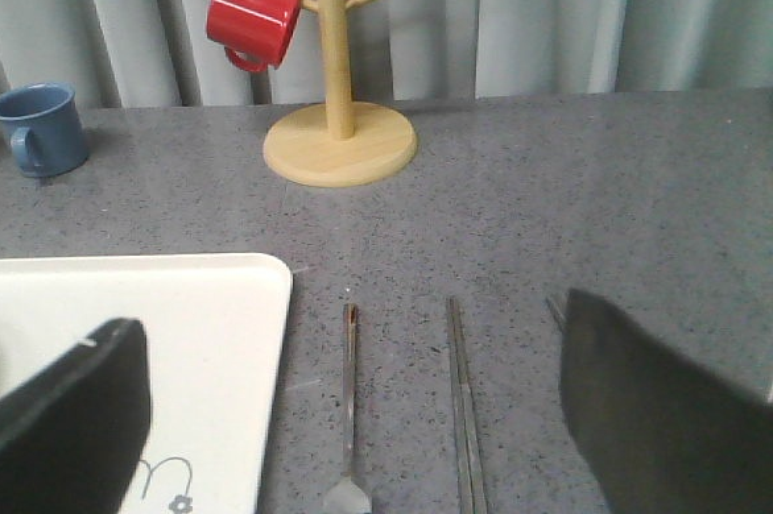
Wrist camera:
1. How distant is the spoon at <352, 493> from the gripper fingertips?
approx 25.3 centimeters
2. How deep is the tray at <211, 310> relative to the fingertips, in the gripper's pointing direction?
29.2 centimeters forward.
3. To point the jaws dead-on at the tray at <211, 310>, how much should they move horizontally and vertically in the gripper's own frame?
You'd move 9.9 centimeters left and 17.0 centimeters down.
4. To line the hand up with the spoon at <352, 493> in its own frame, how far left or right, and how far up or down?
Shift 0.1 centimeters left and 19.6 centimeters down.
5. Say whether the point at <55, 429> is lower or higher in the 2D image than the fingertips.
In the 2D image, the point at <55, 429> appears lower than the fingertips.
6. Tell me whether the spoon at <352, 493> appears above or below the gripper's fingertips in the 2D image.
In the 2D image, the spoon at <352, 493> is below the gripper's fingertips.
